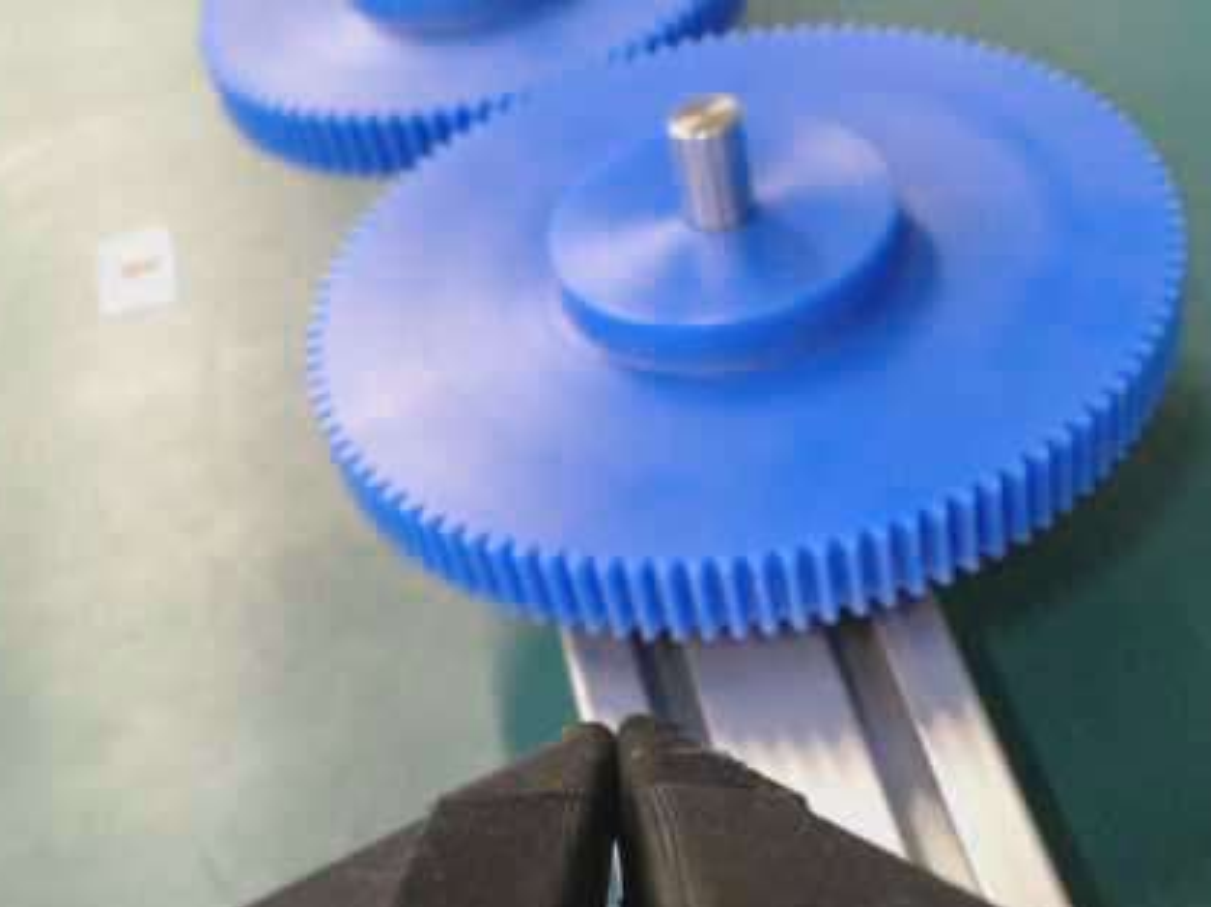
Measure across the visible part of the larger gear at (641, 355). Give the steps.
Physical size: about 14.4 cm
Endpoints: (323, 419), (1184, 247)
Size in pixels = sqrt((1184 - 323)^2 + (419 - 247)^2) = 878 px
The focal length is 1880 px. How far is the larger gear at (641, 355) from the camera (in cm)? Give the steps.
Depth = focal length * physical size / size in pixels = 1880 * 14.4 / 878 = 30.8 cm
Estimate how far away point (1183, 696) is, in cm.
31.1
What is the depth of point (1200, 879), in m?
0.287
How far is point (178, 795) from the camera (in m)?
0.339
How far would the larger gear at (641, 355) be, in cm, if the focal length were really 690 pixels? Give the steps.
Depth = focal length * physical size / size in pixels = 690 * 14.4 / 878 = 11.3 cm
